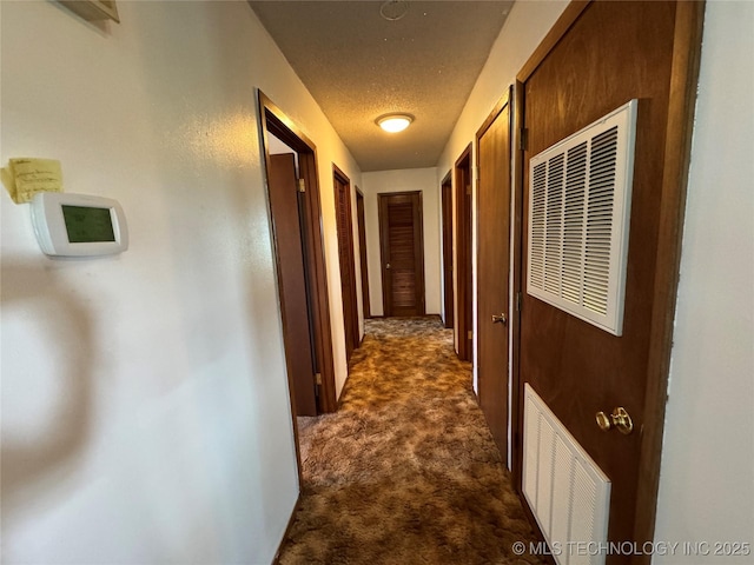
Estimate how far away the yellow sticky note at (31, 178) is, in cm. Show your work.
Edge pixels: (0, 181), (63, 181)
Actual size ≈ 10.4 cm
Size in pixels = 63 − 0 = 63 px
Focal length ≈ 310 px
Depth = focal length × actual size ÷ size in pixels = 310 × 10.4 ÷ 63 = 51.2 cm
